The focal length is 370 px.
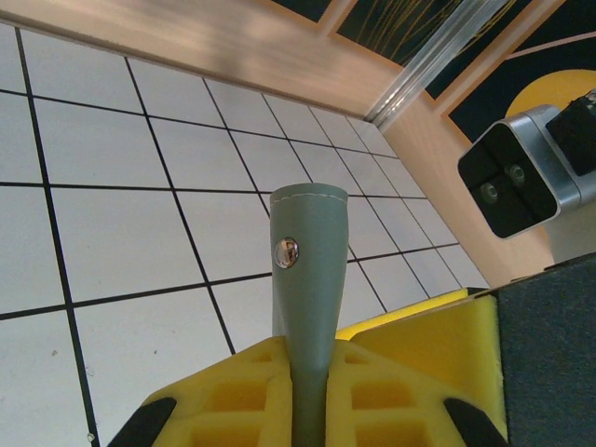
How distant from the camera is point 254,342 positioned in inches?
11.54

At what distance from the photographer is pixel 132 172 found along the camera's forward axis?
32.6 centimetres

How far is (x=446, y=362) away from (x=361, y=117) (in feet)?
2.520

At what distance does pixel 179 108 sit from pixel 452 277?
0.444m

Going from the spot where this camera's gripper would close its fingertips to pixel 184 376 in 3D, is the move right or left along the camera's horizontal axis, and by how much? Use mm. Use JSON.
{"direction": "left", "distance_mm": 77}

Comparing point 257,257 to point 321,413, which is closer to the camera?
point 321,413

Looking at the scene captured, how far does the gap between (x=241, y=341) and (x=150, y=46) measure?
0.386 meters

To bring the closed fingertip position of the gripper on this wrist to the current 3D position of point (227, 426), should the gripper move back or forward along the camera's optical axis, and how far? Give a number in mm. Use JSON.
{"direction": "back", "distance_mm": 36}

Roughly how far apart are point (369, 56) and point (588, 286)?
66.0 centimetres

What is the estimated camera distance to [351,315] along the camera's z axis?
14.84 inches

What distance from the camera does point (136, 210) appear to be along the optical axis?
30.5cm

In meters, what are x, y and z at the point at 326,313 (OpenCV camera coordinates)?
(0.006, 0.018, 0.076)

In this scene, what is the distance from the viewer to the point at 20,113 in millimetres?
298

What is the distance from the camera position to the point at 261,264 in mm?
347

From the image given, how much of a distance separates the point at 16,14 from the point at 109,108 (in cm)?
14.1

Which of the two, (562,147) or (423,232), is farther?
(423,232)

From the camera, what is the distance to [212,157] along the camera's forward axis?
401mm

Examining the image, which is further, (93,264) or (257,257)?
(257,257)

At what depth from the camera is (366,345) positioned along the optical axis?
0.102 meters

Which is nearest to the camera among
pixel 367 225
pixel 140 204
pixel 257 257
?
pixel 140 204

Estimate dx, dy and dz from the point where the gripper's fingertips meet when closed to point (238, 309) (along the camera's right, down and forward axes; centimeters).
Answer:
(-4.9, 3.5, 21.0)

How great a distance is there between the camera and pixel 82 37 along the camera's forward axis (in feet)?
1.337

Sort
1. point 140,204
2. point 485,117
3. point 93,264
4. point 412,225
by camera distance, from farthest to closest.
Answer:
point 485,117
point 412,225
point 140,204
point 93,264

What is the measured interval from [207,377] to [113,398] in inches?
7.34

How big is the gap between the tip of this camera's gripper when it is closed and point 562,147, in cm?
11.9

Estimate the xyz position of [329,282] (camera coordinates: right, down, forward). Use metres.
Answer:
(0.007, 0.012, 0.078)

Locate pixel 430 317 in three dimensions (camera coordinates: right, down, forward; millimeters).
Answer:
(32, 22, 88)
